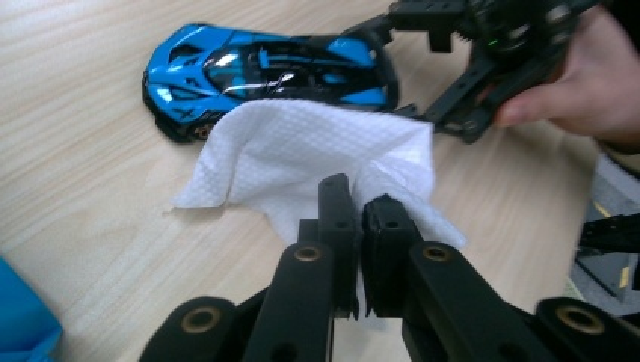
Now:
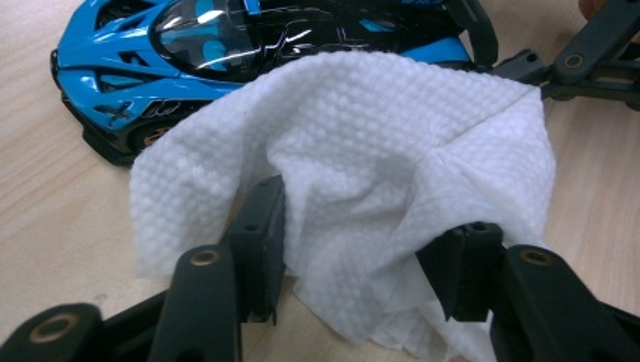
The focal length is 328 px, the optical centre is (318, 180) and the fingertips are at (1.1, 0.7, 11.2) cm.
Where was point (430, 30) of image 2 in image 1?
[366, 83]
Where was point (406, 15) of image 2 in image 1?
[352, 73]
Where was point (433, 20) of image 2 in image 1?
[368, 76]
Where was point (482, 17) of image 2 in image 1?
[395, 79]
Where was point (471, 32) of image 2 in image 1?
[389, 87]
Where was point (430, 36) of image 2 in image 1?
[365, 86]
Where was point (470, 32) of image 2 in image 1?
[388, 87]
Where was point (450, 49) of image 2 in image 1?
[376, 95]
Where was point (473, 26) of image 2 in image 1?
[389, 84]
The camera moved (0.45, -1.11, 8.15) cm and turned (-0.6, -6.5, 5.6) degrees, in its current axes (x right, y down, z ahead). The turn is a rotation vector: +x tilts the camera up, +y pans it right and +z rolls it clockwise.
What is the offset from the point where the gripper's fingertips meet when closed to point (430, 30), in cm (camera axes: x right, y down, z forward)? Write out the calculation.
In image 1: (366, 83)
Lens distortion: small
Corrected for the turn = (366, 83) rotated by (0.6, 6.5, -5.6) degrees = (395, 71)
Shift in y = 71 - 30 = 41 px
Pixels from centre = 71 - 180 = -109 px
Depth = (focal length × move down - pixels from centre × move ahead) / shift = (328 × (-1.11) - (-109) × 8.15) / 41 = (-364.08 - (-888.35)) / 41 = 524.27 / 41 = 12.8 cm
Right of the camera = (x - centre x) × depth / focal length = (430 - 318) × 12.8 / 328 = 4.4 cm
Down from the camera = (y - centre y) × depth / focal length = (30 - 180) × 12.8 / 328 = -5.9 cm
From the fingertips = (right, down, depth) - fingertips = (4.4, -5.9, 12.8) - (1.1, 0.7, 11.2) = (3.3, -6.6, 1.6) cm
Between the fingers? no
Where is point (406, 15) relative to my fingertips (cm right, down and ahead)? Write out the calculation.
In image 1: (352, 73)
Lens distortion: small
Corrected for the turn = (352, 73) rotated by (0.6, 6.5, -5.6) degrees = (379, 63)
Shift in y = 63 - 15 = 48 px
Pixels from centre = 63 - 180 = -117 px
Depth = (focal length × move down - pixels from centre × move ahead) / shift = (328 × (-1.11) - (-117) × 8.15) / 48 = (-364.08 - (-953.55)) / 48 = 589.47 / 48 = 12.3 cm
Right of the camera = (x - centre x) × depth / focal length = (406 - 318) × 12.3 / 328 = 3.3 cm
Down from the camera = (y - centre y) × depth / focal length = (15 - 180) × 12.3 / 328 = -6.2 cm
From the fingertips = (right, down, depth) - fingertips = (3.3, -6.2, 12.3) - (1.1, 0.7, 11.2) = (2.2, -6.9, 1.1) cm
Between the fingers? no
